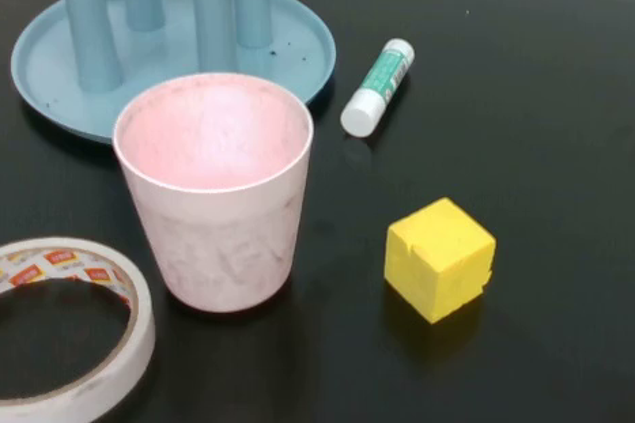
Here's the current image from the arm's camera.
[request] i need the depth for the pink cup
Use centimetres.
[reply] 30.3
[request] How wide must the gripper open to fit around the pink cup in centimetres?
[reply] 6.9
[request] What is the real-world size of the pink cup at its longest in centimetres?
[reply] 10.1
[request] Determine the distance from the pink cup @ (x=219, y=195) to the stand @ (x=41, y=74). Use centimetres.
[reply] 20.8
